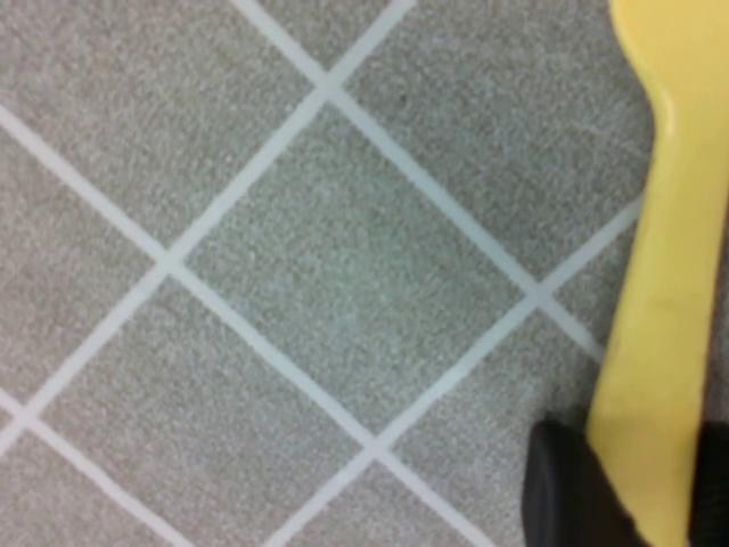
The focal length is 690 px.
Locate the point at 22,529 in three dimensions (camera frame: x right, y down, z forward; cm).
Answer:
(-6.2, 4.4, 12.7)

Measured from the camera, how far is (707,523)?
112mm

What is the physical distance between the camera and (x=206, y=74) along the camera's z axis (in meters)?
0.108

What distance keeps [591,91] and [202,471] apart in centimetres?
9.1

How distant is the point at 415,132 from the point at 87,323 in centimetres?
6.3

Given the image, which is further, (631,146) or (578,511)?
(631,146)

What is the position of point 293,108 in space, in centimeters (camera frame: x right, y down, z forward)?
(-1.1, -2.8, 10.9)

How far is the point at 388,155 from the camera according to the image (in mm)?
110

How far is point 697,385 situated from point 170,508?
92 millimetres

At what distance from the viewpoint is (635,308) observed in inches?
4.25

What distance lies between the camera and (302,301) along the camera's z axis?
0.116 metres

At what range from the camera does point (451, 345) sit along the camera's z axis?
0.117 meters

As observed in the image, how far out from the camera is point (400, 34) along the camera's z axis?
106mm

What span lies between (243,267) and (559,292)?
0.173 feet

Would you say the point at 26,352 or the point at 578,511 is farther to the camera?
the point at 26,352

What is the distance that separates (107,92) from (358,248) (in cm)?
4.6

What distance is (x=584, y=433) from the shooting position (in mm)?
112

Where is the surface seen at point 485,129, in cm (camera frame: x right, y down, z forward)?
(2.0, -2.5, 10.9)

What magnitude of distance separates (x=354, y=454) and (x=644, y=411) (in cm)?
4.8

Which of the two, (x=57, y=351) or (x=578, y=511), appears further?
(x=57, y=351)

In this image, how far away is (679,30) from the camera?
0.336ft
